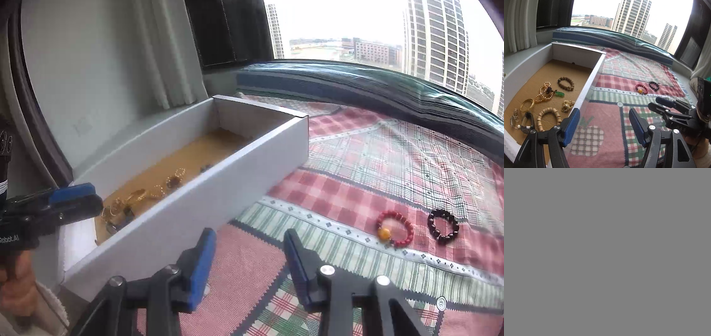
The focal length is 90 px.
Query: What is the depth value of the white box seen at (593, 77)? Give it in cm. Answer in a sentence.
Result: The z-distance from the camera to the white box seen at (593, 77) is 25.0 centimetres.
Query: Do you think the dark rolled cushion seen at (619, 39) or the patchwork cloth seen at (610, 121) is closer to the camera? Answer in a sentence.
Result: For the dark rolled cushion seen at (619, 39) versus the patchwork cloth seen at (610, 121), closer to the camera is the patchwork cloth.
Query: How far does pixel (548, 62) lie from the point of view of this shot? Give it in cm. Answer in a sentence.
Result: The camera is separated from pixel (548, 62) by 40.2 centimetres.
